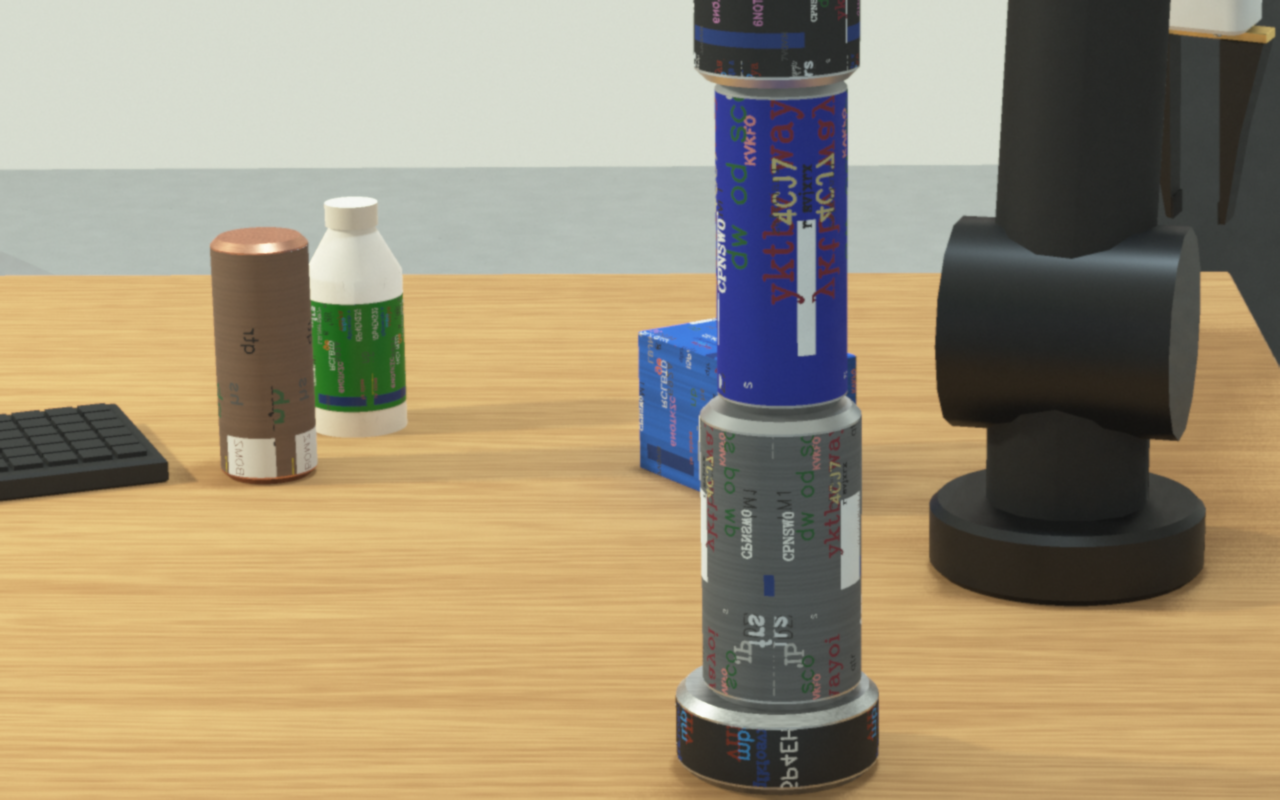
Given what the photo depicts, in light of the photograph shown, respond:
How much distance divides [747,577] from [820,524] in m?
0.037

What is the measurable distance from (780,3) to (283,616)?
46.2 cm

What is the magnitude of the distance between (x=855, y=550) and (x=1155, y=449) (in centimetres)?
53.5

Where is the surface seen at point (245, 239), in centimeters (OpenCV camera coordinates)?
(-21.3, -8.7, 177.8)

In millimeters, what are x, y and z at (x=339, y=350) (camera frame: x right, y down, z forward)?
(-171, -28, 1877)

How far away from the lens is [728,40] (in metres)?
1.282

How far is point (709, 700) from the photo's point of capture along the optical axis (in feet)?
4.462

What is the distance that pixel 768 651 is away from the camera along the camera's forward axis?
4.389ft

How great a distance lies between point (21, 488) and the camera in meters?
1.777

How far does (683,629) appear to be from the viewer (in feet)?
5.102

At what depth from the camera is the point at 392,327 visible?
1884 millimetres

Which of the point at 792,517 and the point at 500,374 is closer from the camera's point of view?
the point at 792,517

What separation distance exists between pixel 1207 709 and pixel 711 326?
45.7 centimetres

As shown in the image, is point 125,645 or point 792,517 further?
point 125,645

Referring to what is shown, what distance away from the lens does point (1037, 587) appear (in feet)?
5.170

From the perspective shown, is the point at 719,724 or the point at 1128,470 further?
the point at 1128,470

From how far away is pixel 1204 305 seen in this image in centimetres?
217.1
